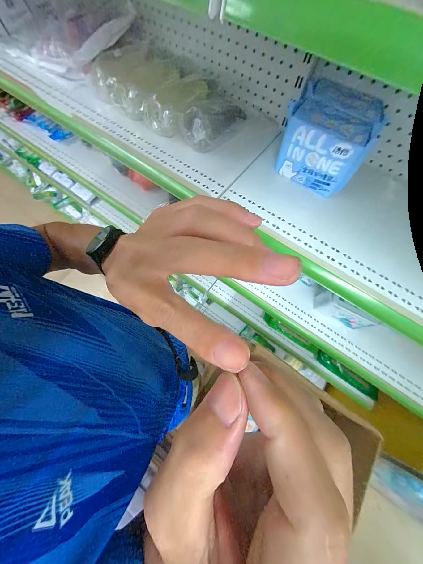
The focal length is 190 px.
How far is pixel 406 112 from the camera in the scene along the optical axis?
0.39 metres

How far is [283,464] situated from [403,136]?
2.140ft

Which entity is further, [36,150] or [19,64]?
[36,150]

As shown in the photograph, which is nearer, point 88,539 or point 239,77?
point 88,539

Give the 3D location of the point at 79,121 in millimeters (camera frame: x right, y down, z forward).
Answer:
(-341, -415, 498)

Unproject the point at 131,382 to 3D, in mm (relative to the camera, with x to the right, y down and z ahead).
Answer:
(-117, 148, 283)

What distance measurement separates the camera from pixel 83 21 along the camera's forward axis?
19.41 inches

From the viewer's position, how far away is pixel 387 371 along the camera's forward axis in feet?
2.01

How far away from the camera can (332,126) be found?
35.6 centimetres

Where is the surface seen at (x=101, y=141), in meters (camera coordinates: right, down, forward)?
(-0.282, -0.360, 0.494)

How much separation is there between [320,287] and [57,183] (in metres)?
1.65

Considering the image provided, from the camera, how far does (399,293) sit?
1.183ft

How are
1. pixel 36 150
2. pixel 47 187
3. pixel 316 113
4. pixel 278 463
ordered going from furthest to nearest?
pixel 47 187 > pixel 36 150 > pixel 316 113 > pixel 278 463

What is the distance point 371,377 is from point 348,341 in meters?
0.12

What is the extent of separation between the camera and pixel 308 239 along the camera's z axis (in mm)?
398

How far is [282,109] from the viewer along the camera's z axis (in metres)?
0.51

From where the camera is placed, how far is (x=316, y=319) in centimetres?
66.5

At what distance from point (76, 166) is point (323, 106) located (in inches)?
39.43

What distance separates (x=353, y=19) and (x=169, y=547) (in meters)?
0.35

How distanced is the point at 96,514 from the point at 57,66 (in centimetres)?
93.8

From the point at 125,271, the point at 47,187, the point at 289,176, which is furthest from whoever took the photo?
the point at 47,187

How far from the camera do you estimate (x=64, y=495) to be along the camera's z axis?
16.0 cm

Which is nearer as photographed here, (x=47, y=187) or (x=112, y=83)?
(x=112, y=83)
